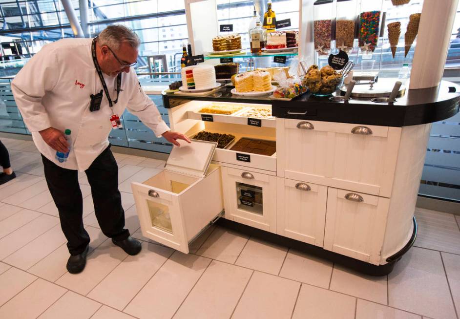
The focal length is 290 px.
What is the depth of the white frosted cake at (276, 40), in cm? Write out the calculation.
Edge pixels: (266, 40), (286, 40)
Physical size ≈ 14.9 cm
Apparent size = 286 - 266 = 20 px
Depth = focal length * physical size / apparent size = 290 * 14.9 / 20 = 216.1 cm
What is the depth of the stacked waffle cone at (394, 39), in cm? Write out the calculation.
Edge pixels: (393, 21), (393, 58)
Physical size ≈ 21.1 cm
Apparent size = 58 - 21 = 37 px
Depth = focal length * physical size / apparent size = 290 * 21.1 / 37 = 165.4 cm
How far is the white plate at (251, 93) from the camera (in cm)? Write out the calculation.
Edge pixels: (230, 92), (276, 89)
Physical size ≈ 30.6 cm
Apparent size = sqrt((276 - 230)^2 + (92 - 89)^2) = 46 px
Depth = focal length * physical size / apparent size = 290 * 30.6 / 46 = 192.9 cm
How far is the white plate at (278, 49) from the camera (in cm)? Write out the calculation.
Edge pixels: (263, 50), (297, 49)
Physical size ≈ 25.0 cm
Apparent size = sqrt((297 - 263)^2 + (50 - 49)^2) = 34 px
Depth = focal length * physical size / apparent size = 290 * 25.0 / 34 = 213.2 cm
